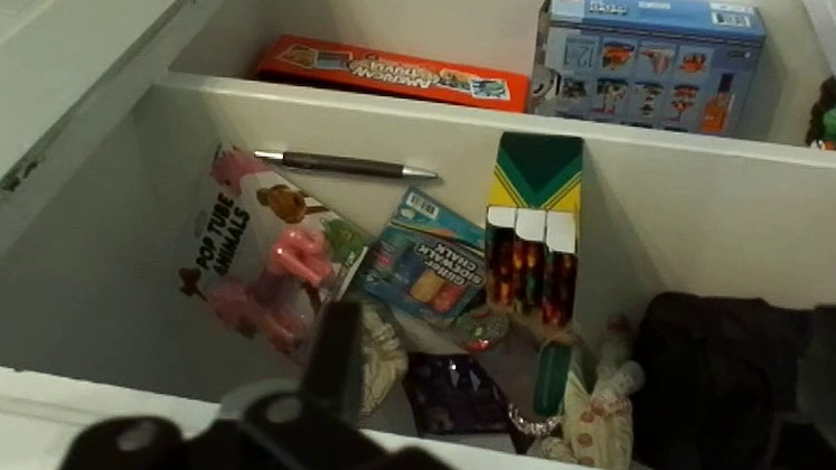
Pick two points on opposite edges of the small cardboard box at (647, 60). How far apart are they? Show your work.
True span: about 19.9 cm
Endpoints: (536, 47), (755, 73)
Apparent span = sqrt((755 - 536)^2 + (73 - 47)^2) = 221 px
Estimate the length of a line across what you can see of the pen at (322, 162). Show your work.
True span: about 13.7 cm
Endpoints: (256, 156), (436, 174)
Apparent span = sqrt((436 - 256)^2 + (174 - 156)^2) = 181 px
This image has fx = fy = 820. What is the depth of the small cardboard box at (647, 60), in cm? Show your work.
Depth = focal length * true span / apparent span = 820 * 19.9 / 221 = 73.8 cm
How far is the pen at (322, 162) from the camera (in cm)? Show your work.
Depth = focal length * true span / apparent span = 820 * 13.7 / 181 = 62.1 cm
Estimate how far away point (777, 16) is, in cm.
76.3
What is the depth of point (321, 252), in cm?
62.6
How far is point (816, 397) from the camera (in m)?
0.155
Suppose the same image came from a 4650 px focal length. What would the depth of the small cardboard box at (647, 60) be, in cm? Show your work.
Depth = focal length * true span / apparent span = 4650 * 19.9 / 221 = 418.7 cm
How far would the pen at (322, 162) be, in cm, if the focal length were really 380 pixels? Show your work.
Depth = focal length * true span / apparent span = 380 * 13.7 / 181 = 28.8 cm
